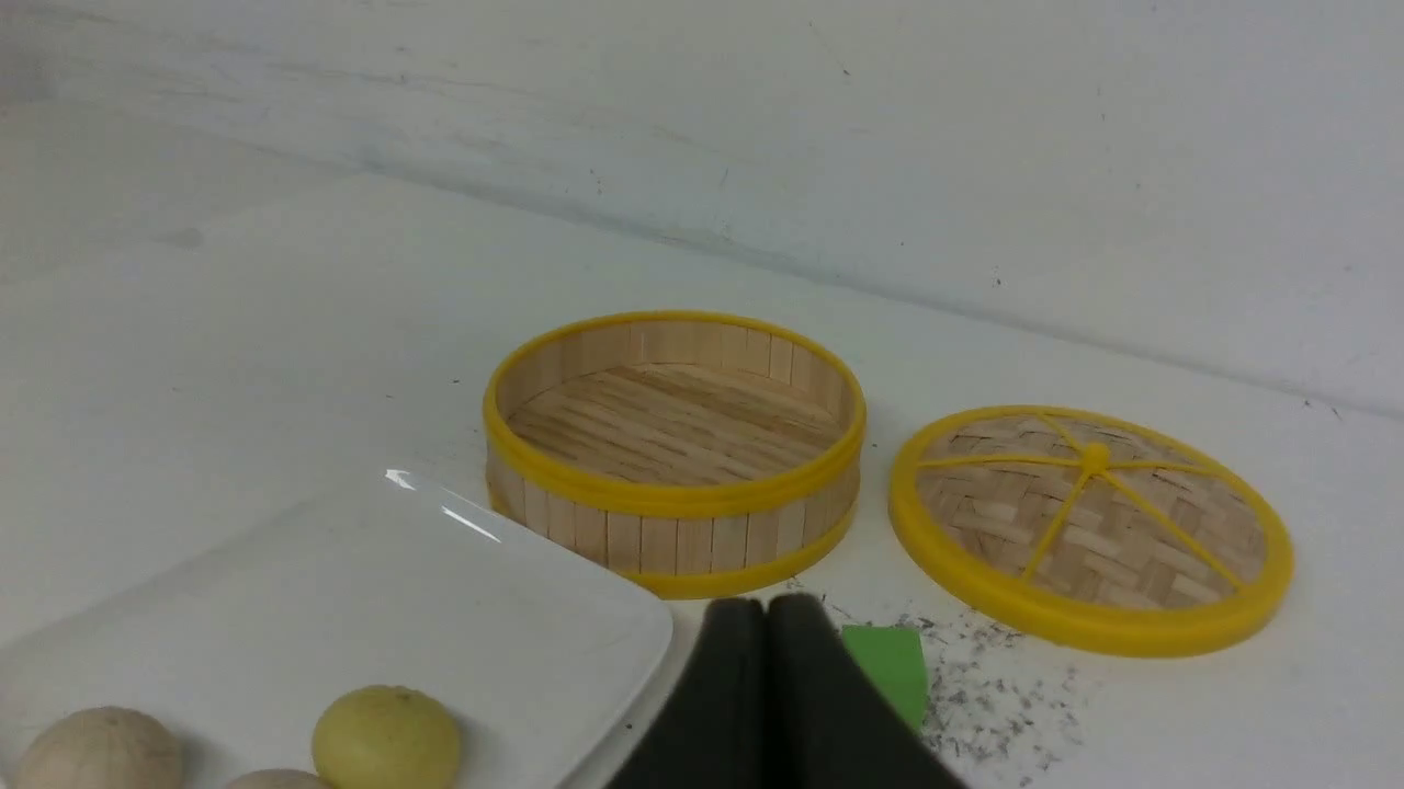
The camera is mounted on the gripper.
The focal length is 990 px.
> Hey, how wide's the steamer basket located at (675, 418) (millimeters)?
199 millimeters
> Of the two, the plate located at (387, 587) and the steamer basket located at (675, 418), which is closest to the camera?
the plate
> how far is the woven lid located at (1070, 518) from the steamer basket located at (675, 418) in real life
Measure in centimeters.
24.1 centimeters
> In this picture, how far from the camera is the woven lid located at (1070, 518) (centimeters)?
53.1 centimeters
